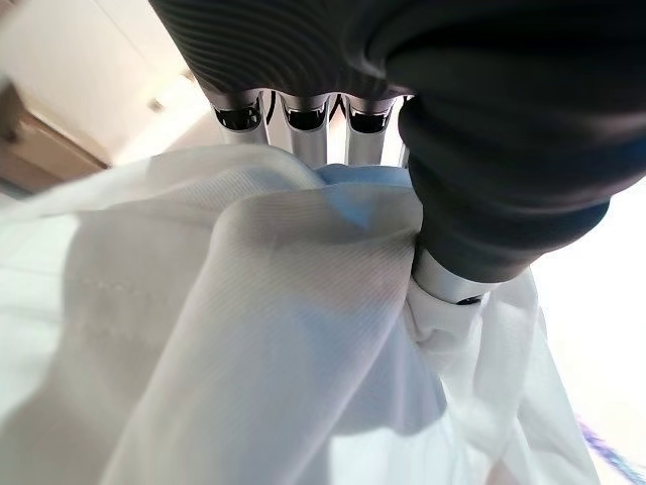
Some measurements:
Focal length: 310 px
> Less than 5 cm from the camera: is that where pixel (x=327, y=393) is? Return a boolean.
False
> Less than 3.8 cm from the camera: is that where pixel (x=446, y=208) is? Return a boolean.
False
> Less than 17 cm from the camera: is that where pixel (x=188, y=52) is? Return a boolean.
True
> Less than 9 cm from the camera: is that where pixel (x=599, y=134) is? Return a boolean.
True
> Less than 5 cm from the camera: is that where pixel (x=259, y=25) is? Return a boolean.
False
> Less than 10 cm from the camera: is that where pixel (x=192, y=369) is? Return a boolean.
True
